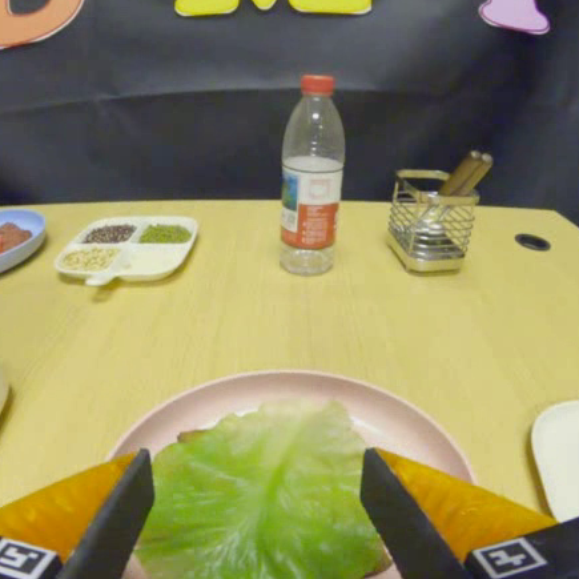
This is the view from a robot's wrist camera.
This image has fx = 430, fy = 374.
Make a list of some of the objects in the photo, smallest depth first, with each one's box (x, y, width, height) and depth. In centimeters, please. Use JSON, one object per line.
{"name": "plastic bottle", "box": [280, 75, 65, 201], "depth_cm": 40.2}
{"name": "metal wire basket", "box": [386, 169, 93, 103], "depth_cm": 45.3}
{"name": "white divided plate", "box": [56, 216, 142, 66], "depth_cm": 46.9}

